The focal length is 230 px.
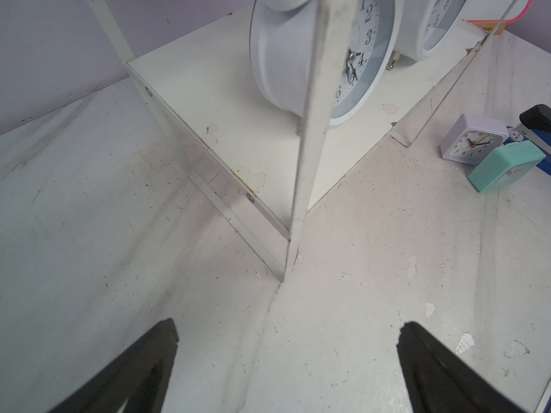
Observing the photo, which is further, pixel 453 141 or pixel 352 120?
pixel 453 141

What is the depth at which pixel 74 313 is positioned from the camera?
0.919 feet

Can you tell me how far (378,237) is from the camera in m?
0.306

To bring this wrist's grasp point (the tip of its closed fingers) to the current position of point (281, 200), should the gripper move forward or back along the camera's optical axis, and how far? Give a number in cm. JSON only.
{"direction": "forward", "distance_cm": 5.2}

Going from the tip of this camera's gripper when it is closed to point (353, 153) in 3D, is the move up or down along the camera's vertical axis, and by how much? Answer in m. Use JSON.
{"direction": "up", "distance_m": 0.085}

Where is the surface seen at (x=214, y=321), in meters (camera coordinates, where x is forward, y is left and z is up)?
(0.271, 0.068, -0.123)

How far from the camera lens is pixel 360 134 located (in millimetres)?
170

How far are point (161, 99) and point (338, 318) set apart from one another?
270mm

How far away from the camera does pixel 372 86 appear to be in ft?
0.511

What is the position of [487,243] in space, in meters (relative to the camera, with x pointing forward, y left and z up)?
(0.297, -0.289, -0.048)

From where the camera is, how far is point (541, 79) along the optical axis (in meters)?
0.432

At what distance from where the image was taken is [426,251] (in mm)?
295

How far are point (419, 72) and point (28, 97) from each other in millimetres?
547

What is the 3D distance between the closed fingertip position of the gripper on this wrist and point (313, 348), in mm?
191

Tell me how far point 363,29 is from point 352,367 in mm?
286

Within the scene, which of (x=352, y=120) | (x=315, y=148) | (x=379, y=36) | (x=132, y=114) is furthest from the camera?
(x=132, y=114)

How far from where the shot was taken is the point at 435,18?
181 millimetres

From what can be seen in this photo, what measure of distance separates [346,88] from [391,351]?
259 mm

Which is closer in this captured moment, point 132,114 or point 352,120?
point 352,120

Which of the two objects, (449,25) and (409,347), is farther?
(449,25)

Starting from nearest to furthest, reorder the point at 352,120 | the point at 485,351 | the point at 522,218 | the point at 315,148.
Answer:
the point at 315,148 → the point at 352,120 → the point at 485,351 → the point at 522,218

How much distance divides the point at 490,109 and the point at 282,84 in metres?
0.492

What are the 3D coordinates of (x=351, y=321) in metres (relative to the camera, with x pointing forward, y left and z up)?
(0.265, -0.088, -0.125)

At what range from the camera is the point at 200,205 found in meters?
0.332

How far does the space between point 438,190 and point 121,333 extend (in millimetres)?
448

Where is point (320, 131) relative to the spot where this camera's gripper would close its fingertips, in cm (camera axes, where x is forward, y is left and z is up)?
(-2.7, -0.7, 7.0)

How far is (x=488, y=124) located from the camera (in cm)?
30.4
